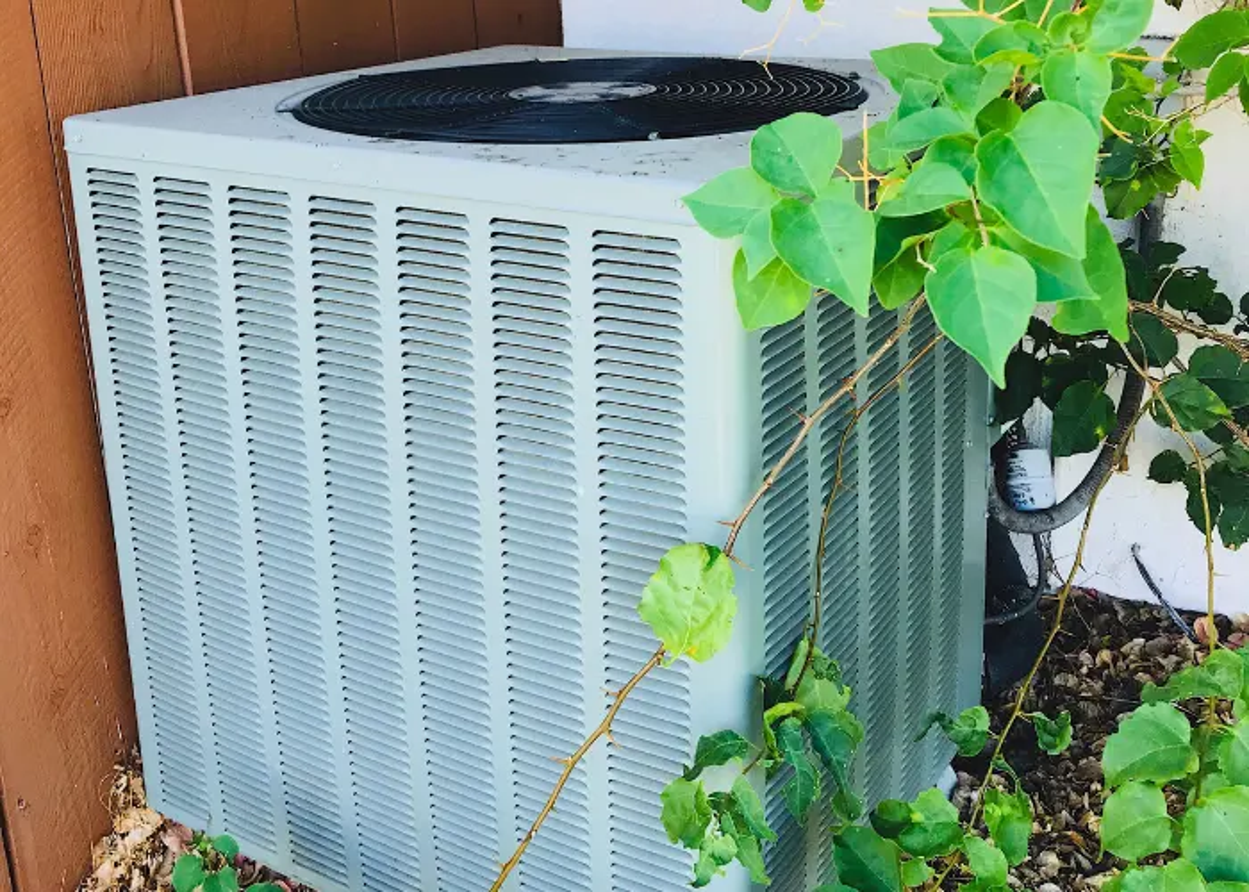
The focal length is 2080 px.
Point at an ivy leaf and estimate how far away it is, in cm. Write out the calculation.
Position in the image: (1042, 175)
Opposite edges: (1035, 106), (1050, 248)
Span in pixels = sqrt((1050 - 1035)**2 + (248 - 106)**2) = 143 px
True span ~ 9.0 cm
Depth = focal length * true span / span in pixels = 2080 * 9.0 / 143 = 130.9 cm
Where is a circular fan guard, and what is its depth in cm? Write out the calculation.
Position in the image: (577, 100)
Opposite edges: (293, 111), (866, 95)
Span in pixels = sqrt((866 - 293)**2 + (111 - 95)**2) = 573 px
True span ~ 53.2 cm
Depth = focal length * true span / span in pixels = 2080 * 53.2 / 573 = 193.1 cm
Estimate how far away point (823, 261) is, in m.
1.370
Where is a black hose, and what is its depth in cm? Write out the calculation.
Position in the image: (1107, 450)
Opposite edges: (1042, 532), (1160, 200)
Span in pixels = sqrt((1160 - 1042)**2 + (532 - 200)**2) = 352 px
True span ~ 39.3 cm
Depth = focal length * true span / span in pixels = 2080 * 39.3 / 352 = 232.2 cm
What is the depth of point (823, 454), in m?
1.757
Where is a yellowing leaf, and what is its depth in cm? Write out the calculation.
Position in the image: (691, 602)
Opposite edges: (687, 655), (694, 543)
Span in pixels = sqrt((694 - 687)**2 + (655 - 543)**2) = 112 px
True span ~ 8.7 cm
Depth = focal length * true span / span in pixels = 2080 * 8.7 / 112 = 161.6 cm
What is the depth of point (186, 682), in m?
2.067
